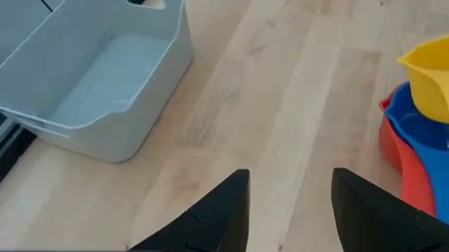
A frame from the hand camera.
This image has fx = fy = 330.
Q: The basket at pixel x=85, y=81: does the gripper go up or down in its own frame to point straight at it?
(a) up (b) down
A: b
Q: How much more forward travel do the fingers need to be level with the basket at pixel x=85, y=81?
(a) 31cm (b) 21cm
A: a
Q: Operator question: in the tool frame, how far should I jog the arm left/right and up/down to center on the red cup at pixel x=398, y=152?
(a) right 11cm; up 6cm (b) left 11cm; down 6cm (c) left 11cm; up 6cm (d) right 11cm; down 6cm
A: d
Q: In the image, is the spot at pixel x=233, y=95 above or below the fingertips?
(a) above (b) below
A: a
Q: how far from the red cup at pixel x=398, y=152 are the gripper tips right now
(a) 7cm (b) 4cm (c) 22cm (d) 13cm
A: c
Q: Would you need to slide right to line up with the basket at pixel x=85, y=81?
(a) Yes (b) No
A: b
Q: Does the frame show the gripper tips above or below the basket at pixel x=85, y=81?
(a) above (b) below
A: b
